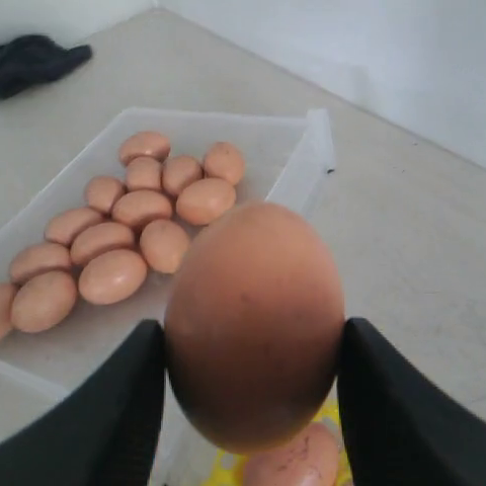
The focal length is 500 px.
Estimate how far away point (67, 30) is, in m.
0.890
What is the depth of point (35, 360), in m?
0.416
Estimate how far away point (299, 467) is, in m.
0.251
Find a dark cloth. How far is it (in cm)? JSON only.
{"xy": [19, 63], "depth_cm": 77.7}
